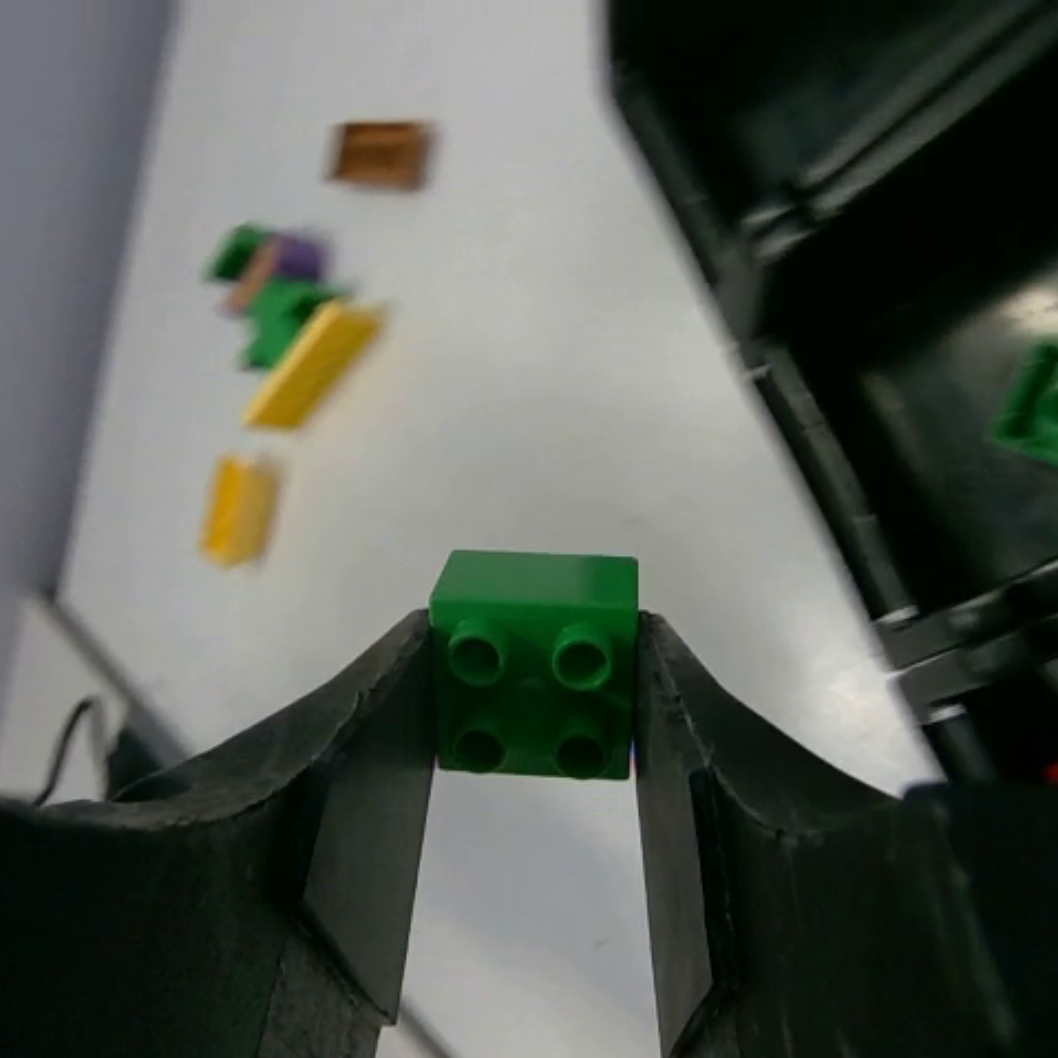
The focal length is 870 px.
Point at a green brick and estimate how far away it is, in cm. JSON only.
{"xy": [533, 628], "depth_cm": 13.7}
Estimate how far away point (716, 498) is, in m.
0.33
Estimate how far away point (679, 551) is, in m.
0.34
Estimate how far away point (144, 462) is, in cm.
62.1
